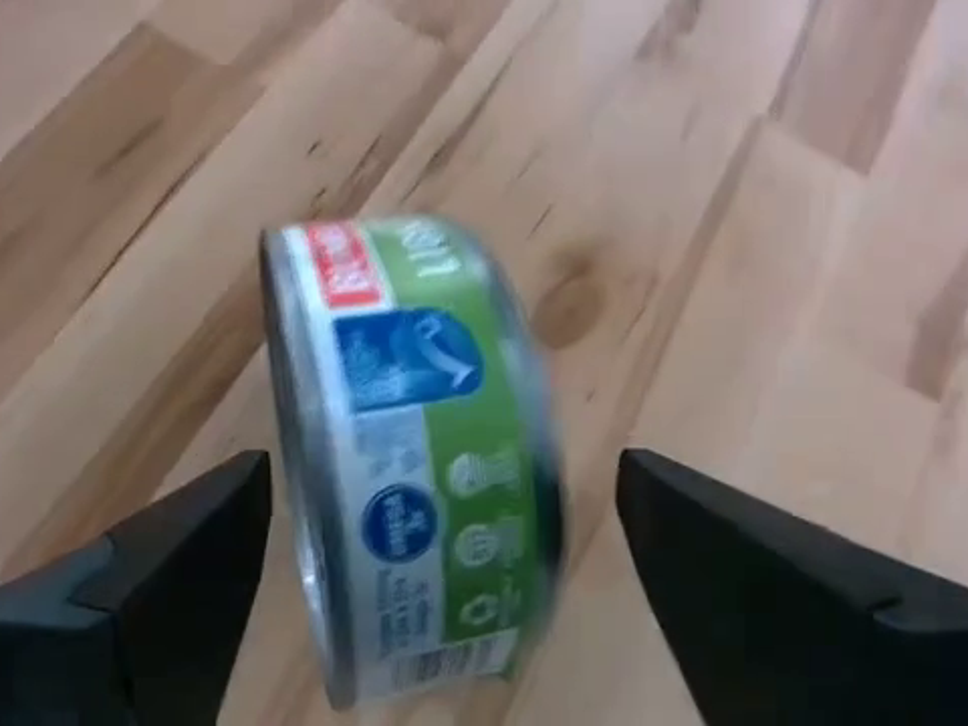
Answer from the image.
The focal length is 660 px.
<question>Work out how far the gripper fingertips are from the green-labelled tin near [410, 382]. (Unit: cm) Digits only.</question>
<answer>3.1</answer>
